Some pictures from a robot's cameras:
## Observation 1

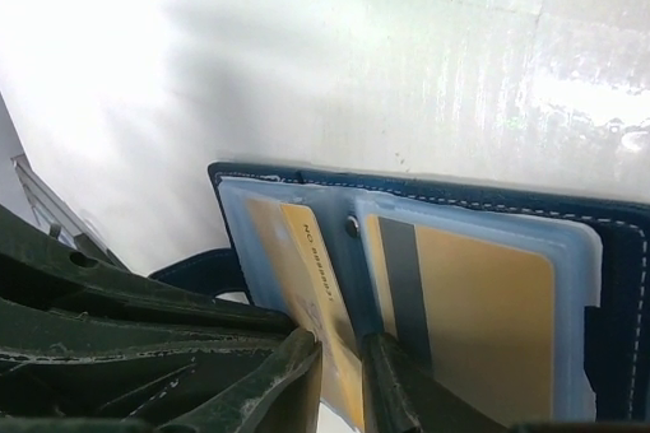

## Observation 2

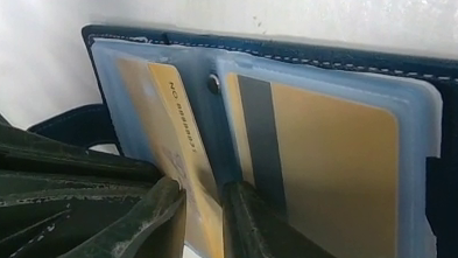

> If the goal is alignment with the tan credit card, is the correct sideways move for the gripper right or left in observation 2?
right
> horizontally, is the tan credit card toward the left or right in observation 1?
right
